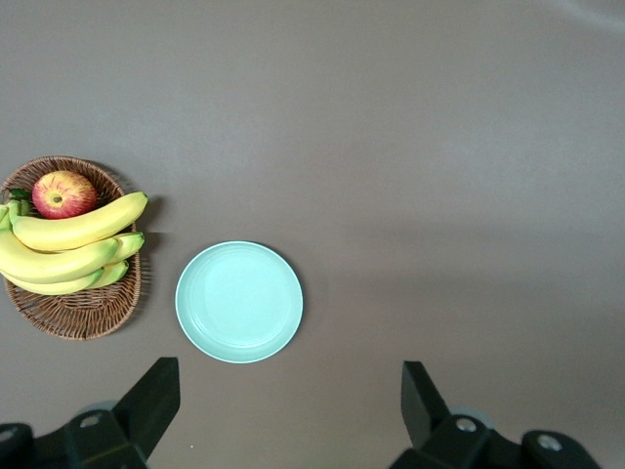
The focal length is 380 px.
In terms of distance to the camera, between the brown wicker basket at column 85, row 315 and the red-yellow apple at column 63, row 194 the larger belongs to the brown wicker basket.
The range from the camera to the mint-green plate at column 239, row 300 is 611 mm.
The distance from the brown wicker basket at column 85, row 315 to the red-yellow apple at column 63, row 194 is 204 mm.
